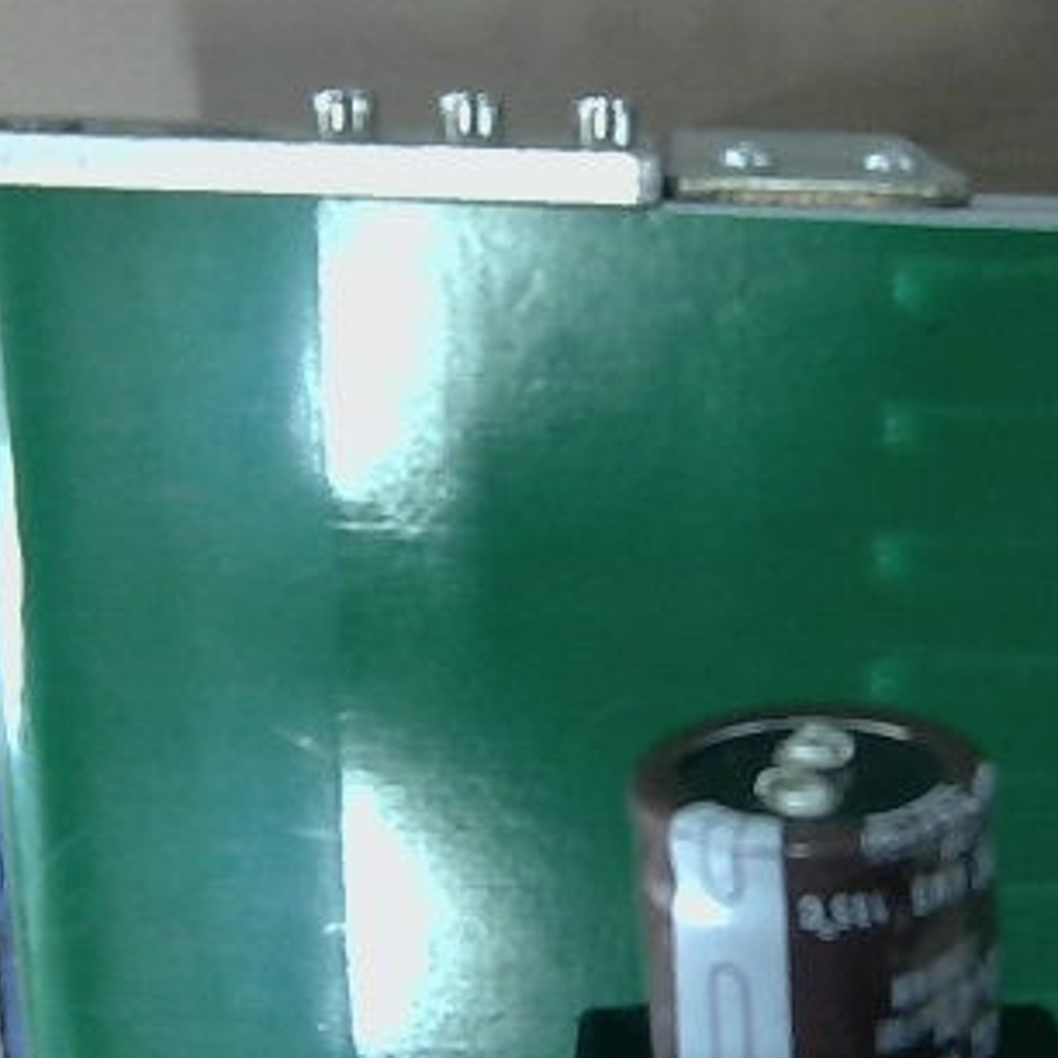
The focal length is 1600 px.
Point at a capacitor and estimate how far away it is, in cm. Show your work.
Pixel: (810, 838)
Edges: (656, 1041), (998, 1028)
Size in pixels = √((998 - 656)² + (1041 - 1028)²) = 342 px
Physical size ≈ 2.9 cm
Distance from the camera = focal length × physical size / size in pixels = 1600 × 2.9 / 342 = 13.6 cm
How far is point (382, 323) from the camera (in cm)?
17.7
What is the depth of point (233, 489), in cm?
18.3
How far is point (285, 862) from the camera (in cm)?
19.6
